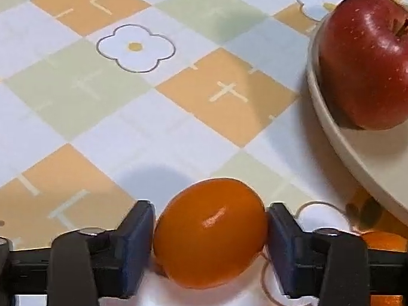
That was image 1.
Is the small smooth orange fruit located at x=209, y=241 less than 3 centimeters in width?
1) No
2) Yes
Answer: 1) No
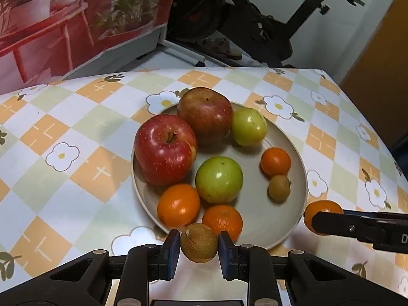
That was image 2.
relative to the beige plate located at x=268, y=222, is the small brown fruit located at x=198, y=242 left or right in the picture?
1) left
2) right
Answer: 1) left
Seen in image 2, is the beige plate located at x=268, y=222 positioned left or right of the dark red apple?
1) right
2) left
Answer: 1) right
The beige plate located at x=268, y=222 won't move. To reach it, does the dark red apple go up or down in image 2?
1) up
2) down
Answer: 2) down
